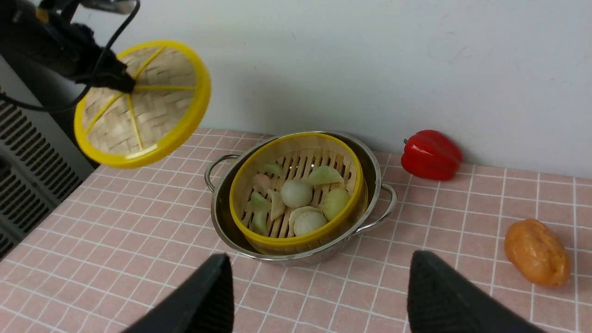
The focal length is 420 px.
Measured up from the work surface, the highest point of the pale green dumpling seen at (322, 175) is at 63 millimeters.
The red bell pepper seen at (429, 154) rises 69 millimeters from the work surface.
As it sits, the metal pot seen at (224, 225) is 75 millimeters tall.
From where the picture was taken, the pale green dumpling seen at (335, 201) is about 626 millimeters away.
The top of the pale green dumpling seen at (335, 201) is 76 millimeters above the work surface.
